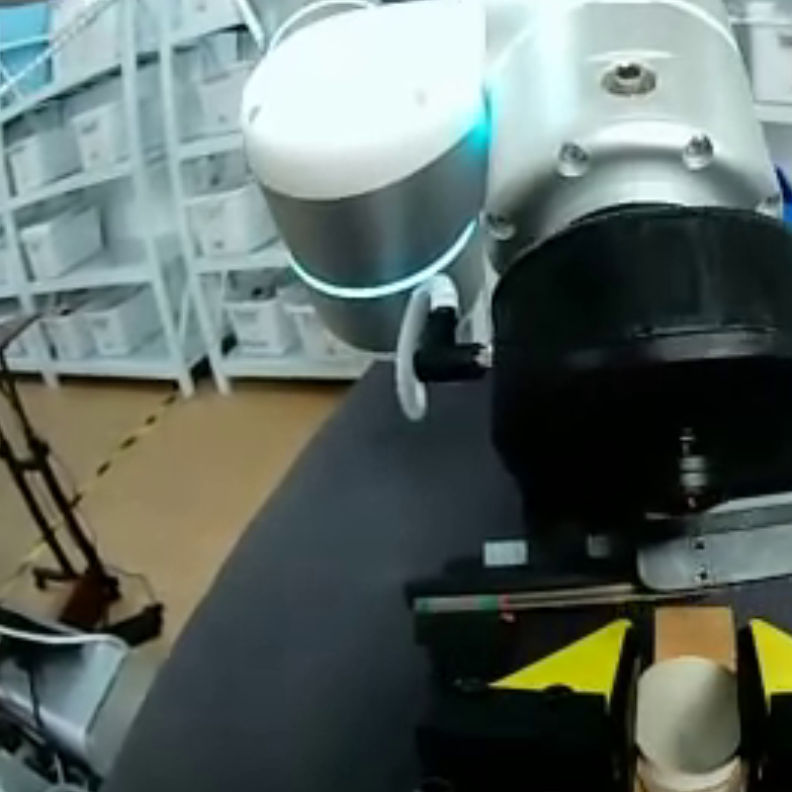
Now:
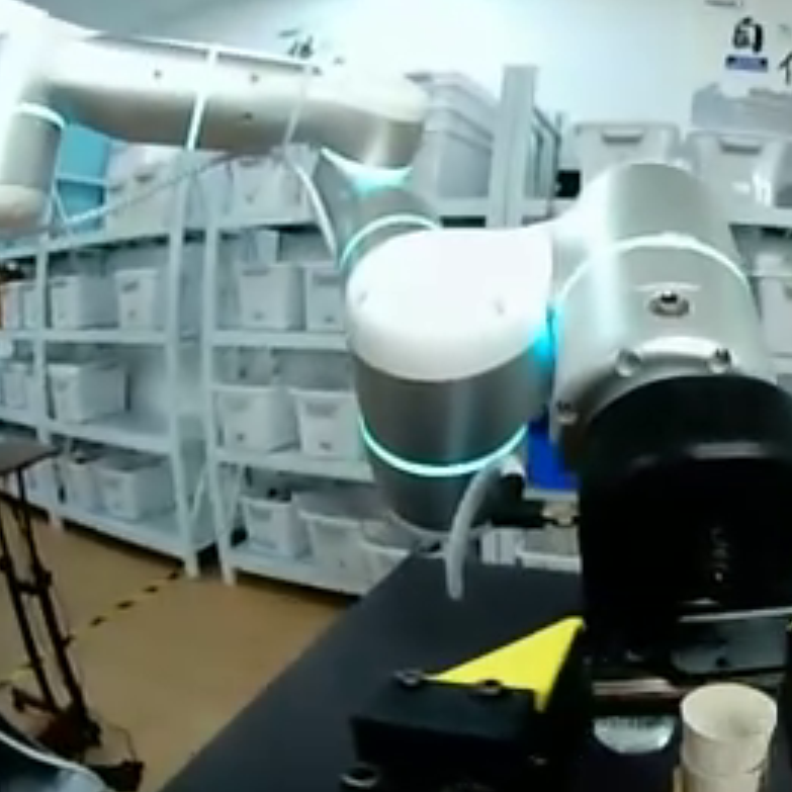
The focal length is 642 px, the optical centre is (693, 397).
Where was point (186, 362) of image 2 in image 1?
[156, 184]
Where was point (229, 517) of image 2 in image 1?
[217, 327]
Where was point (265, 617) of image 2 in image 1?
[263, 419]
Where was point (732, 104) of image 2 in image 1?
out of view
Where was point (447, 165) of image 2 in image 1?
out of view
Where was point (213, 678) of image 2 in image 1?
[219, 497]
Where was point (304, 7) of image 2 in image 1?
out of view
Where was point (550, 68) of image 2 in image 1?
out of view
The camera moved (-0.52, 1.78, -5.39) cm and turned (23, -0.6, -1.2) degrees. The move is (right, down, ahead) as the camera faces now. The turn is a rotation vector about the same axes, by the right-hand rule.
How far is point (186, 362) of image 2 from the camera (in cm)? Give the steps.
Same point in image 1: (156, 184)
Lens distortion: too large to triangulate
Depth by eye ≈ 211.8 cm
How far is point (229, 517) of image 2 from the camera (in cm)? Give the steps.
Same point in image 1: (217, 327)
Lens distortion: too large to triangulate
Depth by eye ≈ 202.0 cm
